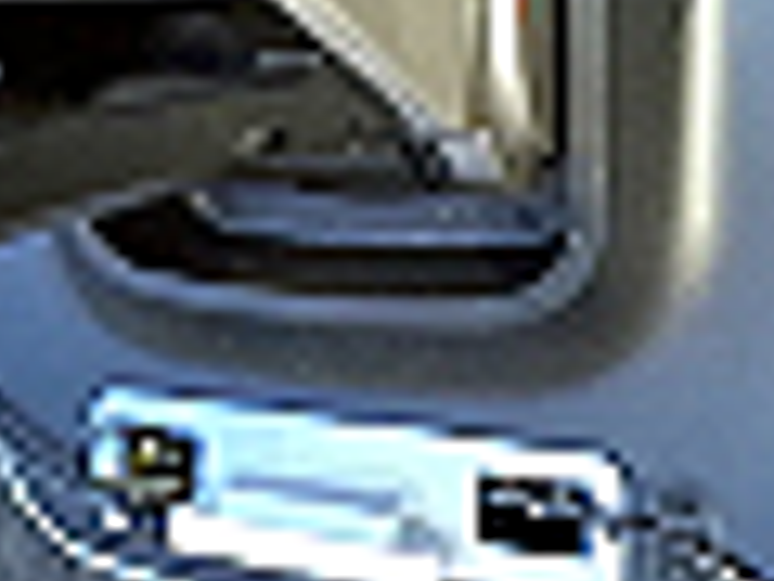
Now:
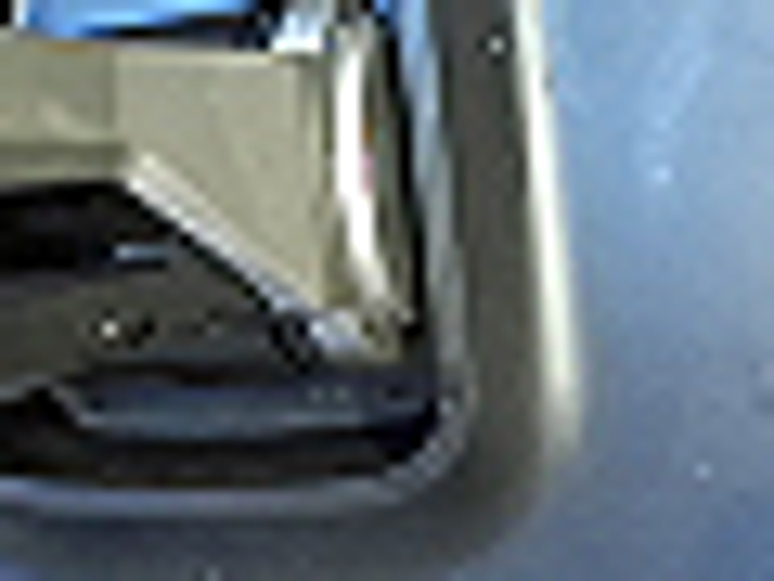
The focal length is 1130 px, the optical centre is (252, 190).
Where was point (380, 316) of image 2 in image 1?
[519, 147]
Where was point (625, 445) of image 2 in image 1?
[757, 290]
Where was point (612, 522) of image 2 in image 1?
[733, 364]
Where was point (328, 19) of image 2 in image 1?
out of view
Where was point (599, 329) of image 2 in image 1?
[746, 172]
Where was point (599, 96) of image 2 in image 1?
out of view
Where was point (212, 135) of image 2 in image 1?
out of view
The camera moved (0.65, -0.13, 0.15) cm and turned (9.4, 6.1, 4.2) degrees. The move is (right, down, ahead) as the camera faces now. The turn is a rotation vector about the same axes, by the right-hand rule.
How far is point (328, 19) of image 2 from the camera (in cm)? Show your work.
In image 1: out of view, so can't triangulate
Estimated depth ≈ 35.4 cm
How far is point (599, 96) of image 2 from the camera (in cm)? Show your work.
In image 1: out of view, so can't triangulate
Estimated depth ≈ 39.4 cm
